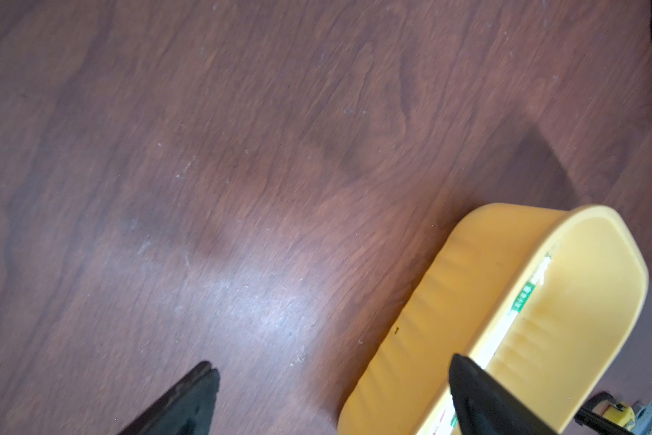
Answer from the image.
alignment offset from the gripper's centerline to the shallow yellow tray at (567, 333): 208 mm to the right / 97 mm down
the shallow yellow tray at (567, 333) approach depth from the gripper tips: 93 mm
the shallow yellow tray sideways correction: 208 mm to the right
